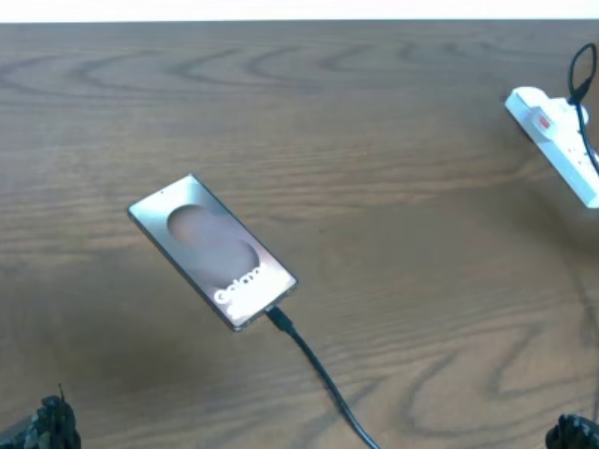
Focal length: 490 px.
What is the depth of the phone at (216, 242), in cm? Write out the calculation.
Physical span ≈ 7.6 cm
Opposite edges: (181, 274), (239, 222)
Span in pixels = √((239 - 181)² + (274 - 222)²) = 78 px
Depth = focal length · physical span / span in pixels = 490 · 7.6 / 78 = 47.7 cm
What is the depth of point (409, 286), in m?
0.491
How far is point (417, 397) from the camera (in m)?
0.428
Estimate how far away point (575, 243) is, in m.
0.583
